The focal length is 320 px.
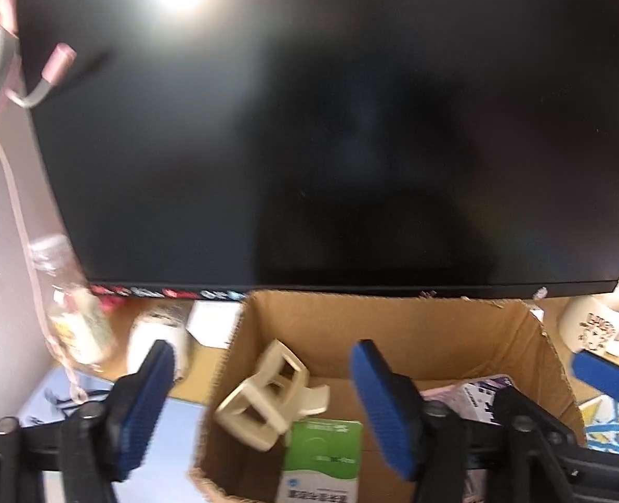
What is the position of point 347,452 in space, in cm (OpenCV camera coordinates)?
(2.9, 12.6, 17.5)

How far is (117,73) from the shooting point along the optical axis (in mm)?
150

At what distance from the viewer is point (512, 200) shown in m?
0.208

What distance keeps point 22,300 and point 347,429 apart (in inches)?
14.21

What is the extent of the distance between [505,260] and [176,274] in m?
0.275

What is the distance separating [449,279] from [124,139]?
0.866 feet

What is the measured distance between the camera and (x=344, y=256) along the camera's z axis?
0.766 ft

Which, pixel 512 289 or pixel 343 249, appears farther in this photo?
pixel 512 289

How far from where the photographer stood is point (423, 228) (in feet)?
0.725

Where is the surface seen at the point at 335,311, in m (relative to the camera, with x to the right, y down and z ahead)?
(0.020, 0.045, 0.240)

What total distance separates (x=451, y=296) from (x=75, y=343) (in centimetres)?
35.4

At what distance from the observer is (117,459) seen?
0.049 metres

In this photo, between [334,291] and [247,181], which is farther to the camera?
[334,291]

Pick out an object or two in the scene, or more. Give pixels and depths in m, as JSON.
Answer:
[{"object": "bottle", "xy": [76, 307], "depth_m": 0.240}, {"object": "open cardboard box", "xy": [393, 327], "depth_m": 0.246}]

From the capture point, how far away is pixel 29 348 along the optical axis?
0.844 ft

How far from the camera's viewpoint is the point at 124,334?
32.6 centimetres

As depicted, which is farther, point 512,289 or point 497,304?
point 512,289

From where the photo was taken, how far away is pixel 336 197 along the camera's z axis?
8.16 inches
